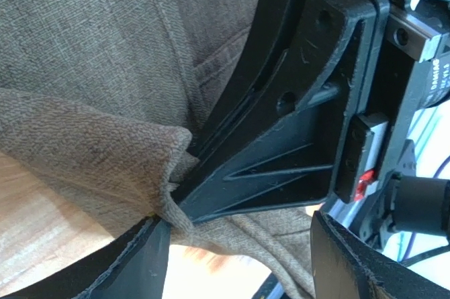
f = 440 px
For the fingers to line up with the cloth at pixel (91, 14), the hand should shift 6.1 cm left.
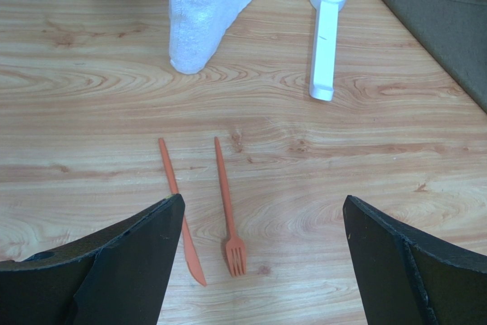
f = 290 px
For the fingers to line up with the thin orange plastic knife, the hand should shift 8.8 cm left.
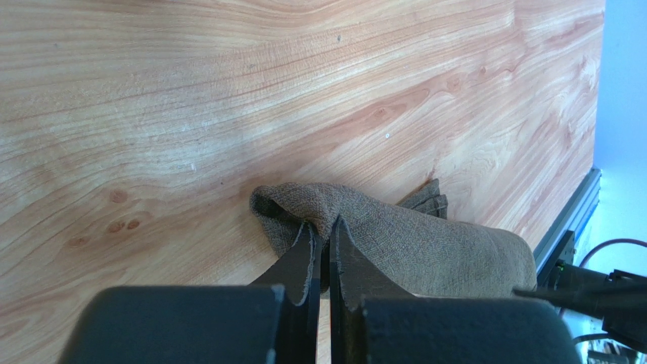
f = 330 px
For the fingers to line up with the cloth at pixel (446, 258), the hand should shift 7.0 cm right.
